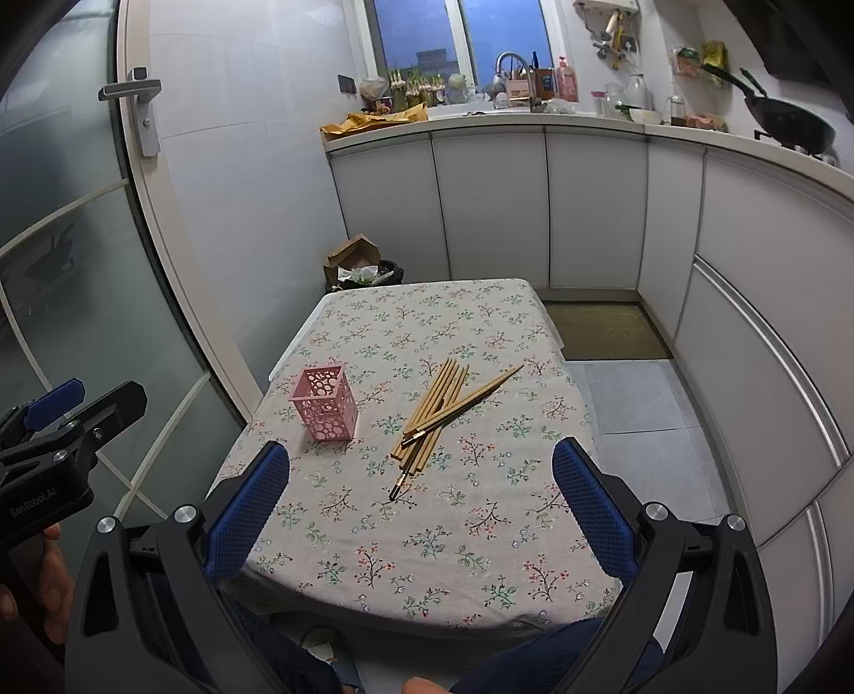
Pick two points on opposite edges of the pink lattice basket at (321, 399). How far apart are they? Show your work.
True span ≈ 12.4 cm
Opposite edges: (311, 367), (336, 440)
Apparent span = √((336 − 311)² + (440 − 367)²) = 77 px
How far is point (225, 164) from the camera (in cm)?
61.0
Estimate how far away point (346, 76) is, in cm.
110.1
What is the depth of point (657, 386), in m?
0.857
